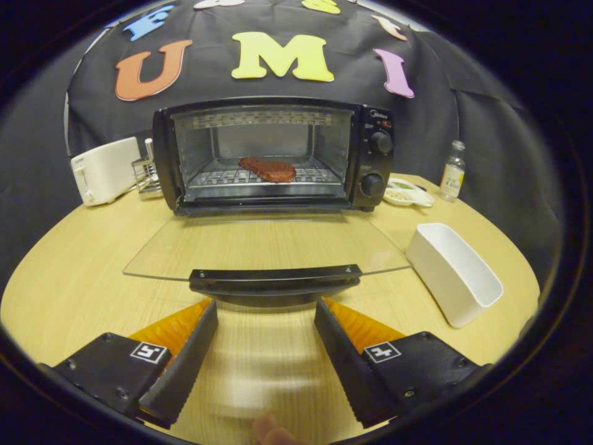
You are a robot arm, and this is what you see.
**Question:** Would you say the spot at pixel x=124, y=118 or the door handle @ x=275, y=278 is farther from the camera?
**Answer:** The spot at pixel x=124, y=118 lies farther out.

**Question:** Would you say the spot at pixel x=204, y=163 or the toaster oven @ x=275, y=154 is farther from the camera?
**Answer:** The toaster oven @ x=275, y=154 lies farther out.

**Question:** Would you say the spot at pixel x=386, y=143 or the spot at pixel x=411, y=237 is farther from the camera?
**Answer:** The spot at pixel x=411, y=237 lies farther out.

**Question:** Would you say the spot at pixel x=306, y=279 or the spot at pixel x=248, y=218 is farther from the camera?
**Answer:** The spot at pixel x=248, y=218 lies farther out.

**Question:** From the camera, how far is the spot at pixel x=396, y=228?
**Answer:** Maybe 30.4 cm.

**Question:** Not the pixel distance, the real one: how far is the spot at pixel x=204, y=163 from the door handle @ x=275, y=278?
**Answer:** The distance is about 33.0 cm.

**Question:** Compute the norm of the vector from the toaster oven @ x=275, y=154 to the spot at pixel x=411, y=237.
**Answer:** The distance is about 36.7 cm.

